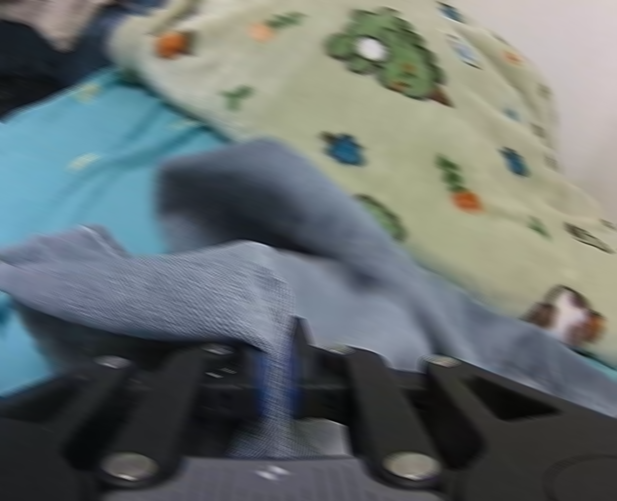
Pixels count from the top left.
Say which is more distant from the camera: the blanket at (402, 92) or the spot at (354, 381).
My answer is the blanket at (402, 92).
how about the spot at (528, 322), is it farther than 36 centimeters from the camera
Yes.
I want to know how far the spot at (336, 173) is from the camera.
55.5 centimeters from the camera.
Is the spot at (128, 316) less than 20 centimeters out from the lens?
Yes.
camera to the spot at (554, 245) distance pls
Depth: 55.2 centimeters.
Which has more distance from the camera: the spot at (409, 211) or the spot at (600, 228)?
That would be the spot at (600, 228).
